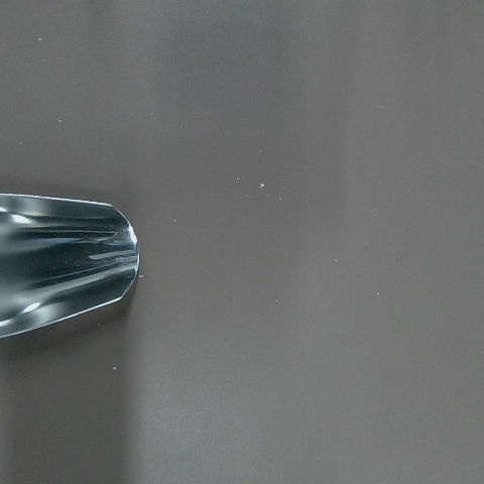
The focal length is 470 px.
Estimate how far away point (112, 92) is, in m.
0.352
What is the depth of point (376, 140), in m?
0.355
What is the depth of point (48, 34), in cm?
35.2
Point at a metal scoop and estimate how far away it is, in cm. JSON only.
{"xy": [24, 265], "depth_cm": 33.0}
